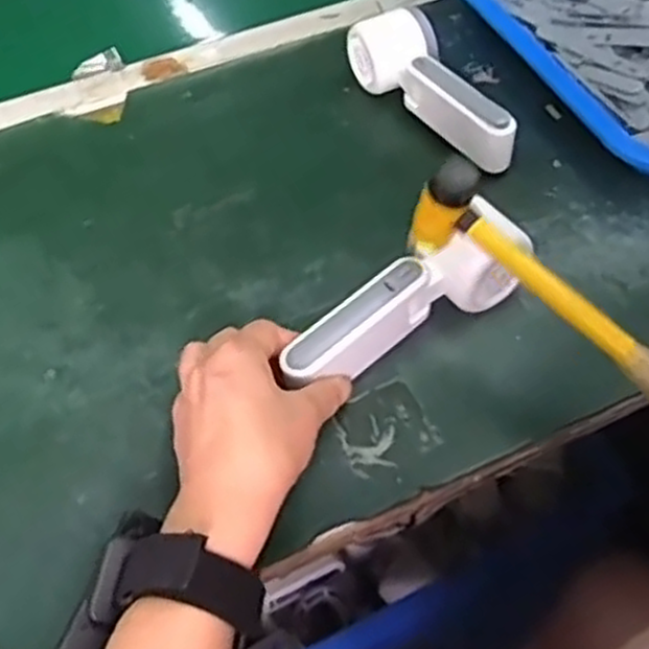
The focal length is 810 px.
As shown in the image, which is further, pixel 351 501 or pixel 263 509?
pixel 351 501

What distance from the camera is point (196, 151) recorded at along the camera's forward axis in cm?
60.2

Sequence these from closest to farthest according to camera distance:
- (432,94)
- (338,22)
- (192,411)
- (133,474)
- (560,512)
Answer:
1. (192,411)
2. (133,474)
3. (432,94)
4. (338,22)
5. (560,512)

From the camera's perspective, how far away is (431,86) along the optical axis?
57.0 cm

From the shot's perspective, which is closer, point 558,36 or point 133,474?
point 133,474

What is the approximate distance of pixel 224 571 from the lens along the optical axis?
0.344m

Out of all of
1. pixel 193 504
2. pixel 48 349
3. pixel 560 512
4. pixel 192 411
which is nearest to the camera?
pixel 193 504

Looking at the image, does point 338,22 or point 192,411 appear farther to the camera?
point 338,22

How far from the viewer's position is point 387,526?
432 mm

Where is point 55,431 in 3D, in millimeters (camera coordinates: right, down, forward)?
(-152, 59, 467)

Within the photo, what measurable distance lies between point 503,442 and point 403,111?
10.96 inches

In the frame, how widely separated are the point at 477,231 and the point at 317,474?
0.152m

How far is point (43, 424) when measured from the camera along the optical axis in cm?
46.9

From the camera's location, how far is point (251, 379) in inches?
15.45

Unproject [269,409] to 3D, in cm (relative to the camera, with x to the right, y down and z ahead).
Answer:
(-2.6, 3.8, 38.5)

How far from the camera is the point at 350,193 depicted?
57.7cm

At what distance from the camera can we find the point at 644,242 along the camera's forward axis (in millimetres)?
530

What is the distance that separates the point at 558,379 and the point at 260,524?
20.0 cm

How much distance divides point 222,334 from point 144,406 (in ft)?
0.210

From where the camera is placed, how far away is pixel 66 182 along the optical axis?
591mm

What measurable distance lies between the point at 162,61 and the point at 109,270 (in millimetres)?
231

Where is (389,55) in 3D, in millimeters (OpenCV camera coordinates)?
(50, -205, 604)

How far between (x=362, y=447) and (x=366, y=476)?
17 mm
